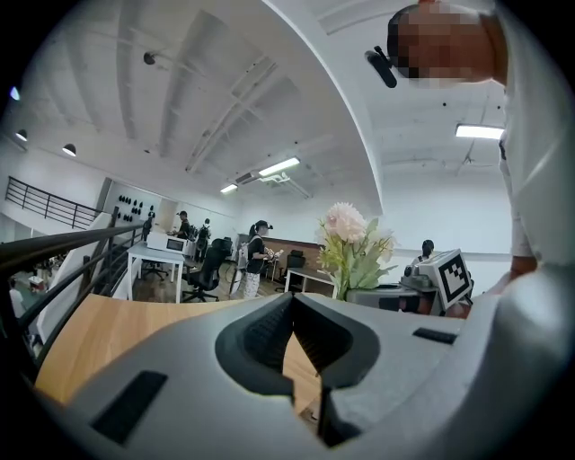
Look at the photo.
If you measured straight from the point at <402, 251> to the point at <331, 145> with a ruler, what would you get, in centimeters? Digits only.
250
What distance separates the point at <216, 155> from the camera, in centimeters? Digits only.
347
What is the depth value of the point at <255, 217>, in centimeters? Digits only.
521
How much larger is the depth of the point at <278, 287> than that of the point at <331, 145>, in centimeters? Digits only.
98
